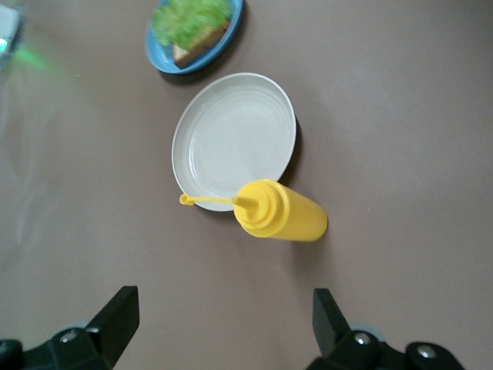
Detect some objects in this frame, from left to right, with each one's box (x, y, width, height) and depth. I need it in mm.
- blue plate: [146, 0, 97, 74], 530 mm
- green lettuce: [153, 0, 78, 50], 494 mm
- white plate: [172, 72, 124, 126], 430 mm
- bread slice: [173, 19, 57, 50], 473 mm
- yellow squeeze bottle: [180, 180, 148, 61], 225 mm

